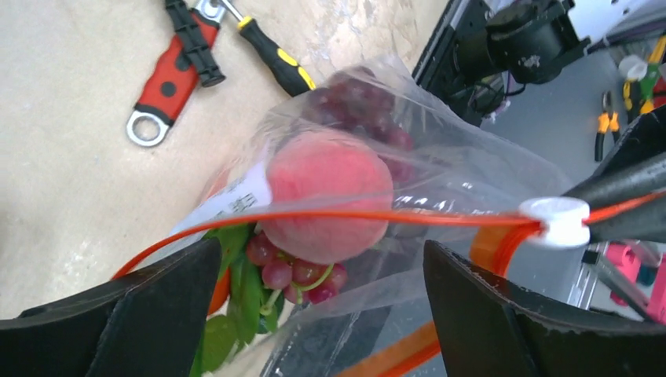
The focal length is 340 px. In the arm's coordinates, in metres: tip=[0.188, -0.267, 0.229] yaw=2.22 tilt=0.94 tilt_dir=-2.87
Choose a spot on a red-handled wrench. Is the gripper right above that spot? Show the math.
Red-handled wrench: pixel (172, 82)
Going straight down, the gripper lands at: (230, 215)
Gap right in the picture ≈ -0.056 m
Gap up in the picture ≈ 0.122 m
Picture right, in the arm's axes = (cos(yaw), sin(yaw)) = (cos(2.22), sin(2.22)) = (-0.605, 0.797)
Picture up, in the arm's axes = (-sin(yaw), cos(yaw)) = (-0.797, -0.605)
Move = gap right × picture right + gap up × picture up = -0.056 × (-0.605, 0.797) + 0.122 × (-0.797, -0.605) = (-0.063, -0.118) m
Goal = tip + move = (0.188, -0.267) + (-0.063, -0.118) = (0.125, -0.385) m
Distance to move = √((-0.063)² + (-0.118)²) = 0.134 m
Lined up (within 0.02 m)? 0.134 ≥ 0.02, so no
